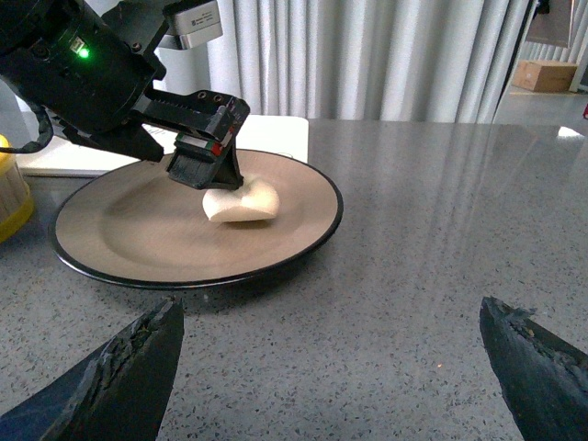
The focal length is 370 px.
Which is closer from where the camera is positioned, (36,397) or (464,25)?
(36,397)

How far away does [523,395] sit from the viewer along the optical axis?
8.3 centimetres

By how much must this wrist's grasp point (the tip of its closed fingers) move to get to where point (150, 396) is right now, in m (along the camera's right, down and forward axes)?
(-0.040, 0.016, -0.019)

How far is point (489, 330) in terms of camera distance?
9.6 cm

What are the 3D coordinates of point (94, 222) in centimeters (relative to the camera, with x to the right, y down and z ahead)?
(-15.3, -0.2, 27.8)

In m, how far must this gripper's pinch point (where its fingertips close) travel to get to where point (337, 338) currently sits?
0.146

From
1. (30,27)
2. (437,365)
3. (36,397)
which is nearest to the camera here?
(36,397)

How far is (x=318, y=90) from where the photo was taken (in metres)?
0.696

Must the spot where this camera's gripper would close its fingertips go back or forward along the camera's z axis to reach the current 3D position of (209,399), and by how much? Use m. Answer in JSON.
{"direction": "forward", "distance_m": 0.098}

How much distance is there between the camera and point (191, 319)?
0.248 m

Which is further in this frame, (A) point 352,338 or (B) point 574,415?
(A) point 352,338

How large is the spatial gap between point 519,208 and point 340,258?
23.5 cm

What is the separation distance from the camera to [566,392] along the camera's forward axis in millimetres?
71

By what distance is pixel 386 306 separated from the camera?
0.865 ft

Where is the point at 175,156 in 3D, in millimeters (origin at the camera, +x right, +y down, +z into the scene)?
(-81, -47, 248)

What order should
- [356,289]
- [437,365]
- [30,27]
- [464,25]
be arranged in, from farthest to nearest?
[464,25], [356,289], [437,365], [30,27]

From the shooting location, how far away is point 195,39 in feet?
0.780

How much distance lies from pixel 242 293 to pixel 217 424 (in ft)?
0.327

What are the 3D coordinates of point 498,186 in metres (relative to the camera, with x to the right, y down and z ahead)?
(0.256, -0.049, 0.456)

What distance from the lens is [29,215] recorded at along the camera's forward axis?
1.208ft

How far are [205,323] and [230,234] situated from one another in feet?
0.298

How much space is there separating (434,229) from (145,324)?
12.83 inches

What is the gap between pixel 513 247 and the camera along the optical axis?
0.334m

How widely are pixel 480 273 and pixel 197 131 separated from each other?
24.6 centimetres

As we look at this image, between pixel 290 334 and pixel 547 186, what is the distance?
404 millimetres

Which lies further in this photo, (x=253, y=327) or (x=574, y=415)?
(x=253, y=327)

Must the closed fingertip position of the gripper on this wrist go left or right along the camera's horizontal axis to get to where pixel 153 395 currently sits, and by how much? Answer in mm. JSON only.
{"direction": "left", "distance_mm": 40}
